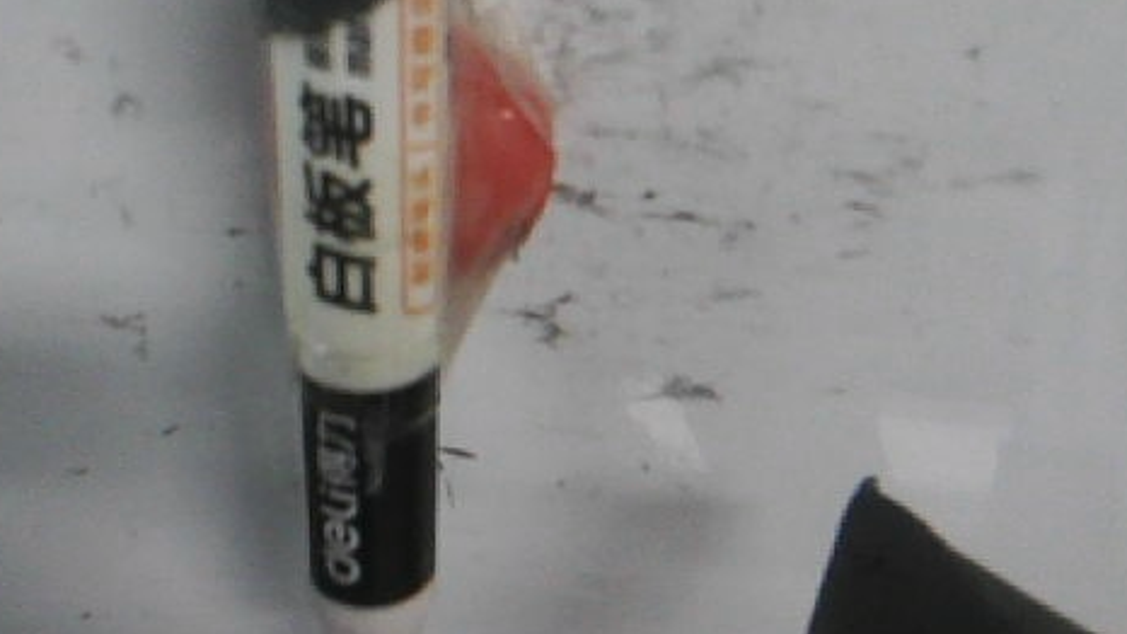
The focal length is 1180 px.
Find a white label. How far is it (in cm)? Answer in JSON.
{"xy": [359, 88], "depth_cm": 9.7}
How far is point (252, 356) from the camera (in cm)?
14.4
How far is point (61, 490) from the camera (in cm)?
15.7
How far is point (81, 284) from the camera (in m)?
0.140
